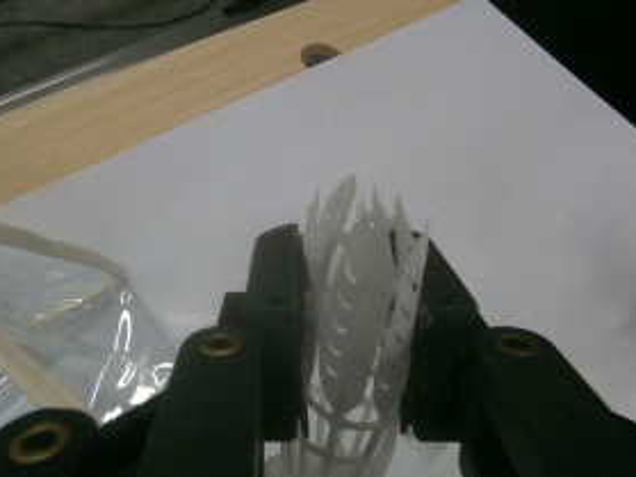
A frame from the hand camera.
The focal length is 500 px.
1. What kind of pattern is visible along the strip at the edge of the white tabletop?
Light wood grain
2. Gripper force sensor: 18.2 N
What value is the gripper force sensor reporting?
18.2 N
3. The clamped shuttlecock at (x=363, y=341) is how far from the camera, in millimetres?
The clamped shuttlecock at (x=363, y=341) sits about 88 millimeters away.
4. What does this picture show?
A black robotic gripper holds a white plastic shuttlecock above a white surface with a wooden edge, with a clear plastic bag with beige trim off to the left.
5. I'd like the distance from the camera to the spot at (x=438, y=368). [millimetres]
Looks like 82 millimeters.
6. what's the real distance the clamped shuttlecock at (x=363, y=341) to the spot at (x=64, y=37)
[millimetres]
I'd say 1486 millimeters.
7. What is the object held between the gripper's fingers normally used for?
Playing badminton
